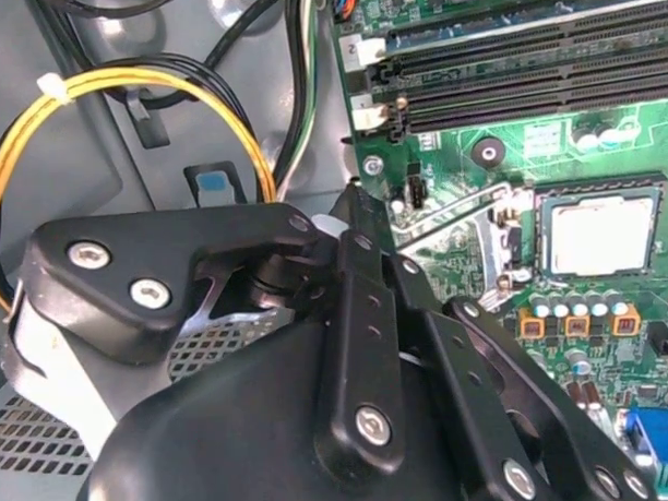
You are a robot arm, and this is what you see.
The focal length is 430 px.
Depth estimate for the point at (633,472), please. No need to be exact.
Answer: 3 inches.
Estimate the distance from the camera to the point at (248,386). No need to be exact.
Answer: 3 inches.
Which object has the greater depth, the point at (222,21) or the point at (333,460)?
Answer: The point at (222,21).
